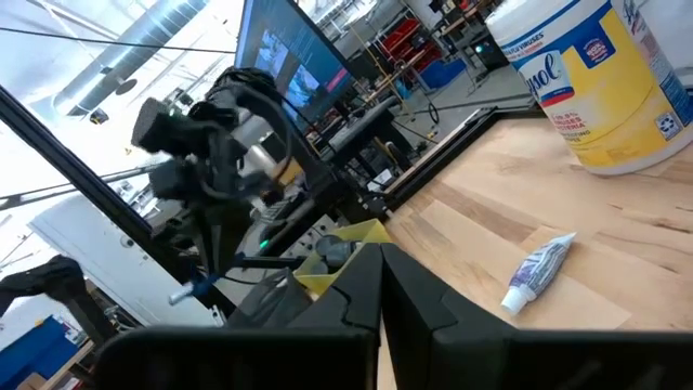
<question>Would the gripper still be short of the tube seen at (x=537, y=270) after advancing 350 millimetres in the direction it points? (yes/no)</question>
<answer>No</answer>
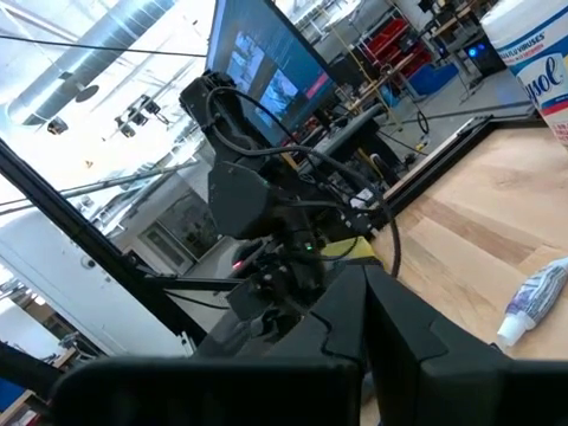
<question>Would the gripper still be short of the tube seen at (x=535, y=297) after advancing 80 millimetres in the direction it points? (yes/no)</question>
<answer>Yes</answer>
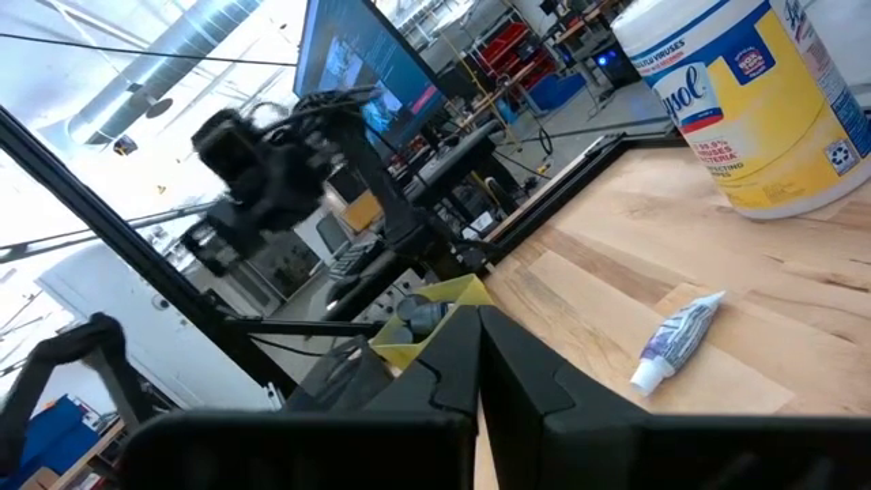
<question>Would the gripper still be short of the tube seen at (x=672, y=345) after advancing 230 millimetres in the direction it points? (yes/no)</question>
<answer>No</answer>
